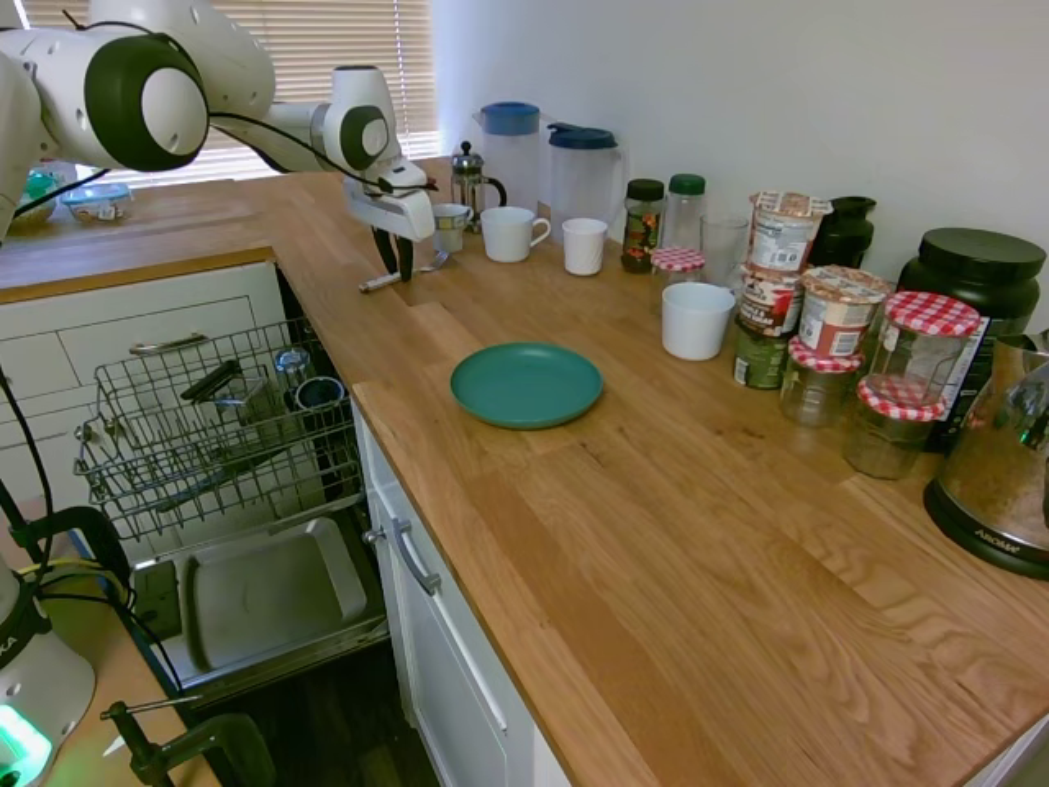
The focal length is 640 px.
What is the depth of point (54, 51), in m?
0.512
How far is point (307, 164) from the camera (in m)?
0.920
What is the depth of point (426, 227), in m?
1.029
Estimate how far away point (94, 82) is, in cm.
50.0
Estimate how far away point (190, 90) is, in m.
0.539
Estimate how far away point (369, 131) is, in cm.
90.4
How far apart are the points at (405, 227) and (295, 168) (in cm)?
18.4
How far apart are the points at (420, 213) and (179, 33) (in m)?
0.456
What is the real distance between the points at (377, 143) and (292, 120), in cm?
11.8
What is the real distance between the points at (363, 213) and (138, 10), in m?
0.544
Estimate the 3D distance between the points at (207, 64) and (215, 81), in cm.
1.9
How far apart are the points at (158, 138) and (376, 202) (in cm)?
55.0
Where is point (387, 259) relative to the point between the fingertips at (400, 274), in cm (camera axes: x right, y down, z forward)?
-2.3, -2.6, -0.6
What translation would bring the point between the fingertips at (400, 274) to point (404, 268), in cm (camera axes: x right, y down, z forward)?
1.3, -0.4, -3.9
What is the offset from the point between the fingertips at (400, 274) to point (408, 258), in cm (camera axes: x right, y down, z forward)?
2.4, -1.9, -5.0
